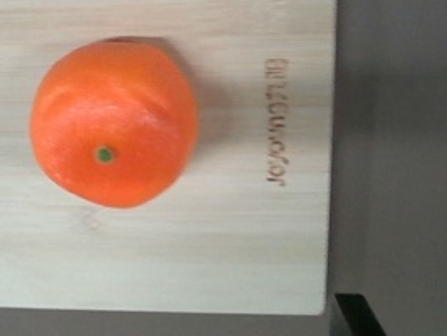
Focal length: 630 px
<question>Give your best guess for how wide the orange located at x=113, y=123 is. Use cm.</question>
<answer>In reality, the orange located at x=113, y=123 is 7.4 cm wide.</answer>
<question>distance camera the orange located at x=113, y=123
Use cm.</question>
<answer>The depth of the orange located at x=113, y=123 is 25.8 cm.</answer>
